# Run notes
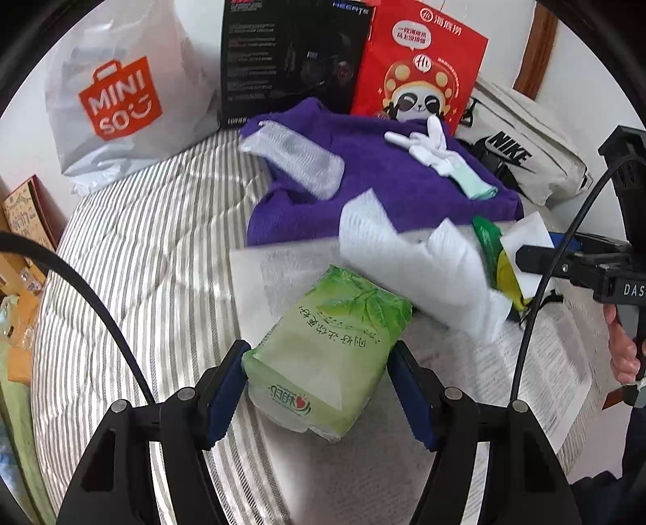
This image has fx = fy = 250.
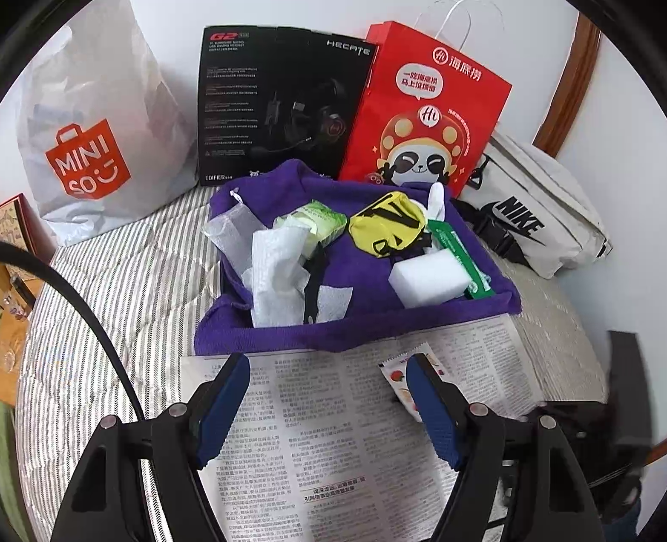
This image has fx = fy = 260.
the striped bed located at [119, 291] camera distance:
0.205 m
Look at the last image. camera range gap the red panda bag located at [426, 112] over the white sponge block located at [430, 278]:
0.055 m
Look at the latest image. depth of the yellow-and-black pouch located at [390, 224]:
0.310 m
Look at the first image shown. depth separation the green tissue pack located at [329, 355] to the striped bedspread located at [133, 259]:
0.082 m
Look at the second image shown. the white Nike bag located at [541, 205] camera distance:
0.346 m
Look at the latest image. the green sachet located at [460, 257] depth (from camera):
0.305 m
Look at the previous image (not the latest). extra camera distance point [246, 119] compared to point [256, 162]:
0.042 m
